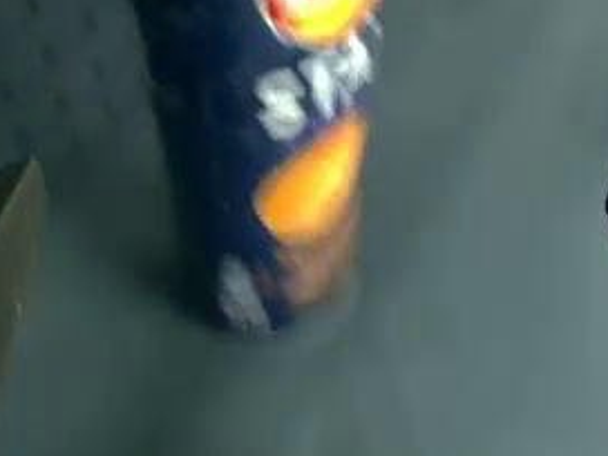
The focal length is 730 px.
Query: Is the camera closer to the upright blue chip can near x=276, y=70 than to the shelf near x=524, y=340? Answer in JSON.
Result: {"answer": true}
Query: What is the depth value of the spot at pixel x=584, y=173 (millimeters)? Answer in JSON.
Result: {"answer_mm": 330}
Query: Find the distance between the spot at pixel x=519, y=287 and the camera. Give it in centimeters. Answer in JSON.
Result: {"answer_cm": 29.1}
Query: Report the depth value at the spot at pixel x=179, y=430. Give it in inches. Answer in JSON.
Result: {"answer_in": 10.1}
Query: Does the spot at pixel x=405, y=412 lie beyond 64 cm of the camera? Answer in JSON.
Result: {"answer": false}
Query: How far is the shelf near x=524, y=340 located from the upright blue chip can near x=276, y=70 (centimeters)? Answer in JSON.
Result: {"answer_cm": 15.6}
